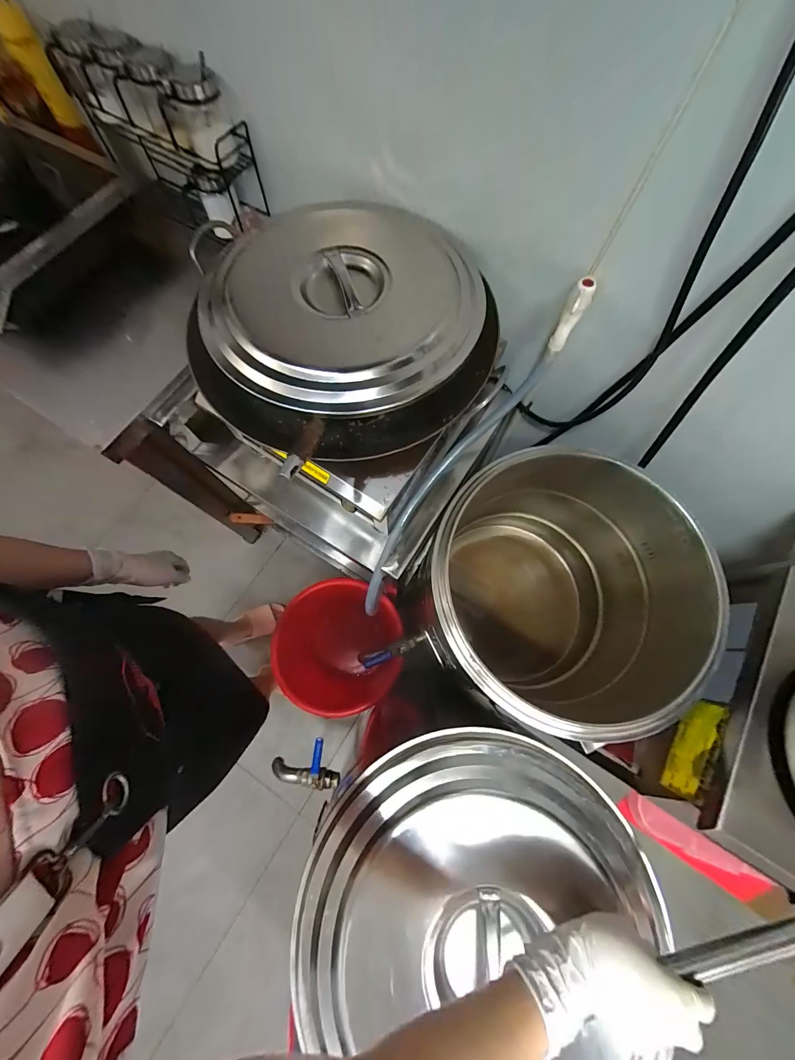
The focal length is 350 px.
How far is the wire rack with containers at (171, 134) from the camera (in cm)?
67.6
